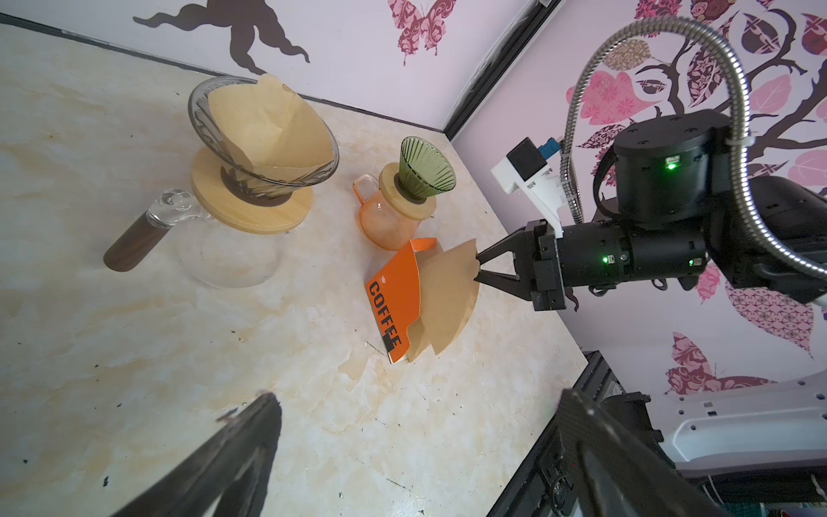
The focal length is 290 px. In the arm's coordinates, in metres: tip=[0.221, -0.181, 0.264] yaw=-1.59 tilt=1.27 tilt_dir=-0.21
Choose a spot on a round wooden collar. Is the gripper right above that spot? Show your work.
Round wooden collar: at (248, 218)
Where the gripper would land: (259, 489)
Error right in the image ≈ -0.087 m
Error up in the image ≈ 0.156 m
Image right, in the arm's axes = (cos(yaw), sin(yaw)) = (cos(-1.59), sin(-1.59)) = (-0.019, -1.000)
Image up, in the arm's axes = (-sin(yaw), cos(yaw)) = (1.000, -0.019)
Move = error right · image right + error up · image up = -0.087 · (-0.019, -1.000) + 0.156 · (1.000, -0.019) = (0.158, 0.084) m
Goal = tip + move = (0.221, -0.181) + (0.158, 0.084) = (0.379, -0.097) m
Length of the move = √(0.158² + 0.084²) = 0.179 m
Lined up (within 0.02 m)? 0.179 ≥ 0.02, so no
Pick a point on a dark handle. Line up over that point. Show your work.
Dark handle: at (139, 239)
Where the gripper would land: (259, 489)
Error right in the image ≈ -0.156 m
Error up in the image ≈ 0.139 m
Image right, in the arm's axes = (cos(yaw), sin(yaw)) = (cos(-1.59), sin(-1.59)) = (-0.019, -1.000)
Image up, in the arm's axes = (-sin(yaw), cos(yaw)) = (1.000, -0.019)
Move = error right · image right + error up · image up = -0.156 · (-0.019, -1.000) + 0.139 · (1.000, -0.019) = (0.142, 0.153) m
Goal = tip + move = (0.221, -0.181) + (0.142, 0.153) = (0.363, -0.028) m
Length of the move = √(0.142² + 0.153²) = 0.209 m
Lined up to begin with (within 0.02 m)? 0.209 ≥ 0.02, so no
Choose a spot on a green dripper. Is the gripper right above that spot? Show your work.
Green dripper: at (420, 155)
Where the gripper would land: (259, 489)
Error right in the image ≈ 0.077 m
Error up in the image ≈ 0.372 m
Image right, in the arm's axes = (cos(yaw), sin(yaw)) = (cos(-1.59), sin(-1.59)) = (-0.019, -1.000)
Image up, in the arm's axes = (-sin(yaw), cos(yaw)) = (1.000, -0.019)
Move = error right · image right + error up · image up = 0.077 · (-0.019, -1.000) + 0.372 · (1.000, -0.019) = (0.371, -0.084) m
Goal = tip + move = (0.221, -0.181) + (0.371, -0.084) = (0.592, -0.265) m
Length of the move = √(0.371² + (-0.084)²) = 0.380 m
Lined up (within 0.02 m)? 0.380 ≥ 0.02, so no
